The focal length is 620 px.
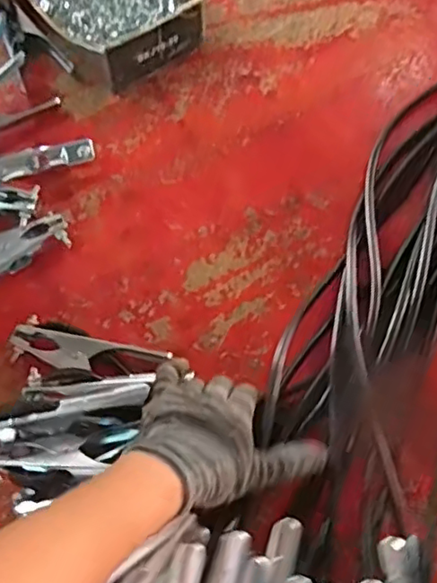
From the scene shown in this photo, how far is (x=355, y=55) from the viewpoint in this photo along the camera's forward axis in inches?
27.74

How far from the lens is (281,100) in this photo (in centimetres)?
67.2

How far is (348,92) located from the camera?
678 millimetres

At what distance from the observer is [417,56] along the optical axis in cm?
70.6

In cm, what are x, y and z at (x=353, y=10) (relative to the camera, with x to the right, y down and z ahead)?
(14.8, -30.7, 73.4)

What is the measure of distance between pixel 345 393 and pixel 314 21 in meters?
0.44

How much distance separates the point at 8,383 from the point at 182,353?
0.494 ft

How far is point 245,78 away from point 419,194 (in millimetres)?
222

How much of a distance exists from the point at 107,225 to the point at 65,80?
0.581 ft

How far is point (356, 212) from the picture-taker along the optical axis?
0.60m

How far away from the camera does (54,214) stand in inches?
22.92

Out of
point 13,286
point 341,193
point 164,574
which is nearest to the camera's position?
point 164,574

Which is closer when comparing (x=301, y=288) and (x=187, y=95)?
(x=301, y=288)

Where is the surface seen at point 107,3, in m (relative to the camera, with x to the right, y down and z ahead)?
(-0.116, -0.296, 0.683)

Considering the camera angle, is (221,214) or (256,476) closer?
(256,476)

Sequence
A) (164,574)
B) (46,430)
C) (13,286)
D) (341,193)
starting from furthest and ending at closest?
(341,193) → (13,286) → (46,430) → (164,574)

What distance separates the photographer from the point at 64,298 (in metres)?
0.56

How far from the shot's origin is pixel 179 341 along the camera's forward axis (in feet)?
1.80

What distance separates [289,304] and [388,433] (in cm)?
14.7

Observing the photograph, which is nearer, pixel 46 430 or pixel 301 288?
pixel 46 430

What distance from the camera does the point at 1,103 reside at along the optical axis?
0.65 metres

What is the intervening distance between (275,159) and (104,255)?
198mm

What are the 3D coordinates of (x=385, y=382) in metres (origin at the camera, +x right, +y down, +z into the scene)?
(0.137, 0.075, 0.507)
